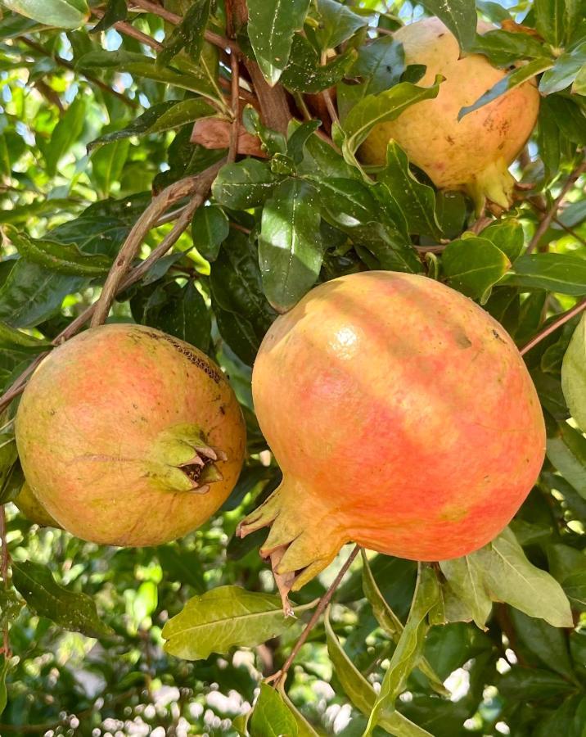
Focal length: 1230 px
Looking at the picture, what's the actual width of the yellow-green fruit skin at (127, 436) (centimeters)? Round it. 8 centimeters
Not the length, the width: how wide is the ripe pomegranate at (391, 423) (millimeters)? 94 millimeters
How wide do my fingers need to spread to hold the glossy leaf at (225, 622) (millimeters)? 24 millimeters
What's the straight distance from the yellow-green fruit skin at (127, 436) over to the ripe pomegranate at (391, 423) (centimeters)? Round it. 9 centimeters
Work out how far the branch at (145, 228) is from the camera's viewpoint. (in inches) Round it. 18 inches
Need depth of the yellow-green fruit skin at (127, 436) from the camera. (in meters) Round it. 0.41 meters
